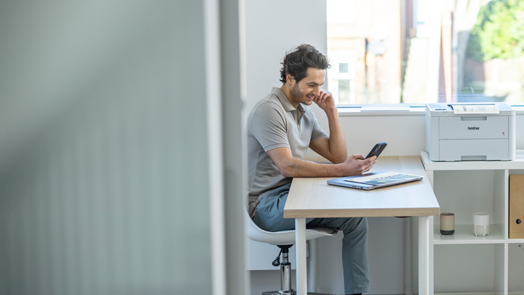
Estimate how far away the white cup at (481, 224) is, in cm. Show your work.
Edges: (481, 212), (481, 236)
True span ≈ 12.4 cm
Apparent span = 236 − 212 = 24 px
Focal length ≈ 560 px
Depth = focal length × true span ÷ apparent span = 560 × 12.4 ÷ 24 = 289.3 cm
